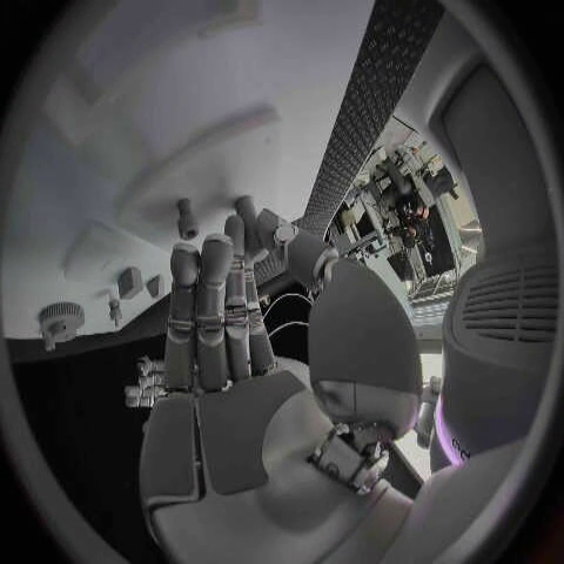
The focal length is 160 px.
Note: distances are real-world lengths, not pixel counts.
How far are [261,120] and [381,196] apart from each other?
7.760ft

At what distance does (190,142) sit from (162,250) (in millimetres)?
96

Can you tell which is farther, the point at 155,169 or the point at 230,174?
the point at 230,174

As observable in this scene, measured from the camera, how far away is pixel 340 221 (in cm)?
118.2

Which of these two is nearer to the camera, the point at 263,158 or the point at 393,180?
the point at 263,158

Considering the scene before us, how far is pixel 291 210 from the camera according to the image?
203 mm

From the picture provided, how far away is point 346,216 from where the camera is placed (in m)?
1.179

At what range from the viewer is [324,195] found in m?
0.215

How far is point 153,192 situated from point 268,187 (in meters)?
0.094

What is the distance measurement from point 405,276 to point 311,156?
2.856m

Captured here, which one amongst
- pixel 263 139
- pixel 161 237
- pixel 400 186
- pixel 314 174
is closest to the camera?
pixel 263 139

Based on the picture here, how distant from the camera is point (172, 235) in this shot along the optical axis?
11.3cm

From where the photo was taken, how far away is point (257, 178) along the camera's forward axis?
0.374 feet

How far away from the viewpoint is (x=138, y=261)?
109 millimetres

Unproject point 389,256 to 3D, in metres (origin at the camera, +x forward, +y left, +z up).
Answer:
(2.371, -1.973, 0.351)

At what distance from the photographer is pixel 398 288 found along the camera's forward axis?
241.1 centimetres

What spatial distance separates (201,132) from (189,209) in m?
0.040

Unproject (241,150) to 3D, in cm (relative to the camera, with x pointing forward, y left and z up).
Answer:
(8.3, 2.3, 6.5)

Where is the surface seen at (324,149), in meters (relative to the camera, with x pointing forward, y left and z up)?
(0.120, -0.042, 0.095)

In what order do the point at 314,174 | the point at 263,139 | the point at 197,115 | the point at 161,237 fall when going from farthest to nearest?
the point at 314,174 > the point at 161,237 > the point at 263,139 > the point at 197,115

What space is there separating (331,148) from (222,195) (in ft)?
0.357

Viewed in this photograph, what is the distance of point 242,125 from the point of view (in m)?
0.069
